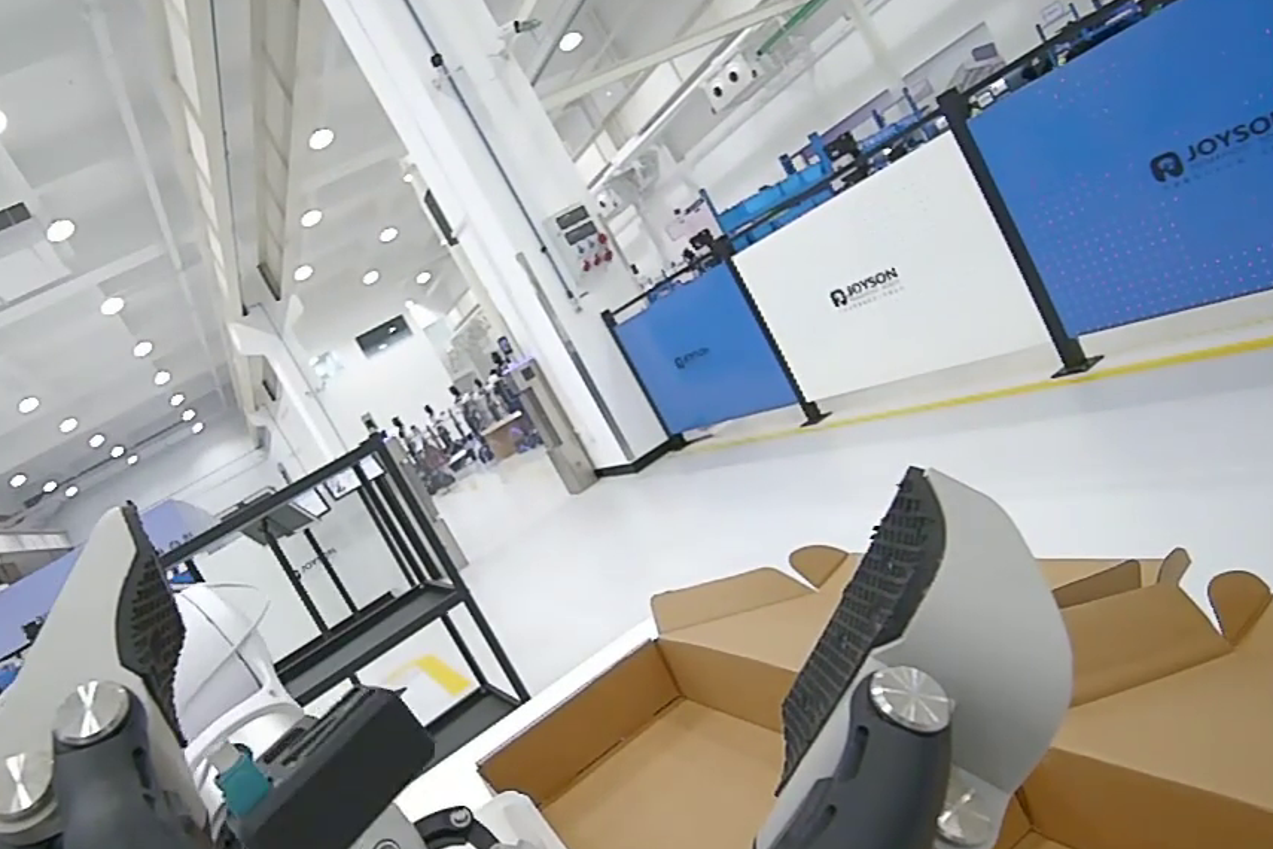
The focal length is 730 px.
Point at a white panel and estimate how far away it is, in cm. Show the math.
Position in the image: (883, 282)
Endpoints: (774, 342), (1000, 232)
Apparent size = √((1000 - 774)² + (342 - 232)²) = 251 px
Real size ≈ 102.4 cm
Distance = focal length × real size / apparent size = 730 × 102.4 / 251 = 297.8 cm
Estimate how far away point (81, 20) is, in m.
3.518
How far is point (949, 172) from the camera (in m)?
2.477
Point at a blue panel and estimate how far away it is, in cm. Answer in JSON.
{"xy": [1240, 143], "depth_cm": 182.7}
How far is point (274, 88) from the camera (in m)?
4.313
